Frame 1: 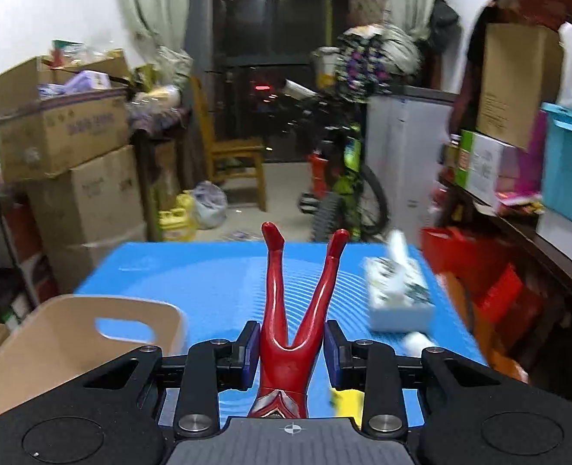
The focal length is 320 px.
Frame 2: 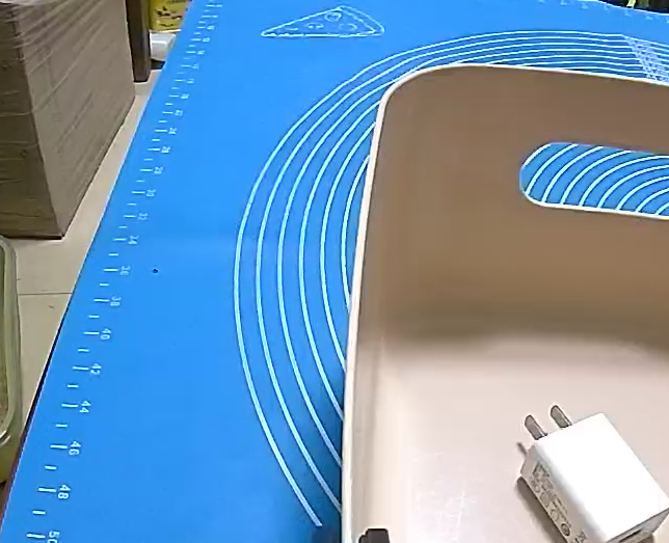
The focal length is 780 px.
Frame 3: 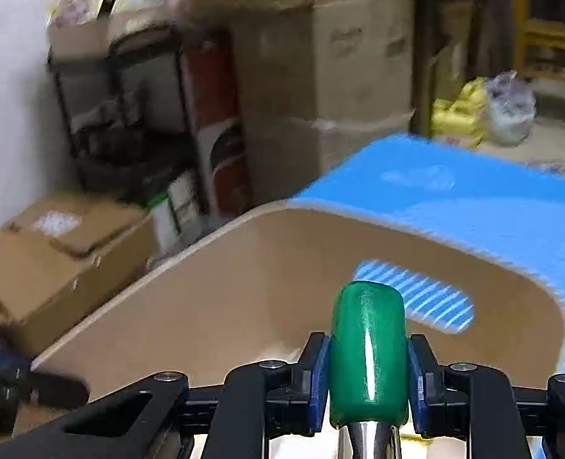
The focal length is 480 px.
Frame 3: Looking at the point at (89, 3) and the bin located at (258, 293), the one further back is the point at (89, 3).
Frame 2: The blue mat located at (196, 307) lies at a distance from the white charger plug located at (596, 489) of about 187 millimeters.
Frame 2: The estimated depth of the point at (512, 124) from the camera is 284 millimeters.
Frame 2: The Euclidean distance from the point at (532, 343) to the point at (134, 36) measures 1161 millimeters.
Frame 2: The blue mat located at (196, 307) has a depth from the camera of 341 millimeters.
